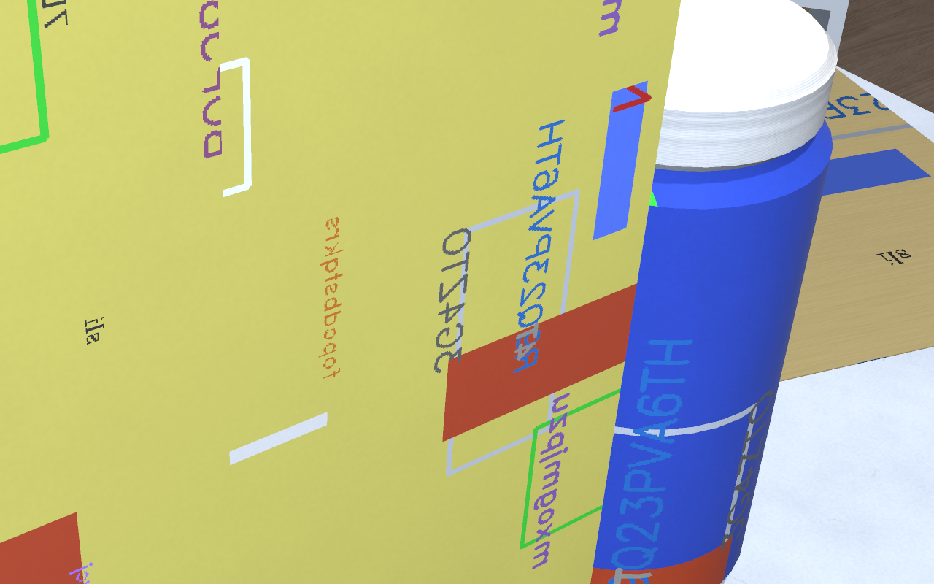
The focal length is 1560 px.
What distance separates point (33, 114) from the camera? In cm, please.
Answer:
15.5 cm
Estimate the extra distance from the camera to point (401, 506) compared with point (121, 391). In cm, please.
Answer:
4.4 cm
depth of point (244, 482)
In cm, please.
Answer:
20.1 cm
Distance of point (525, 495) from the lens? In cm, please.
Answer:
24.3 cm
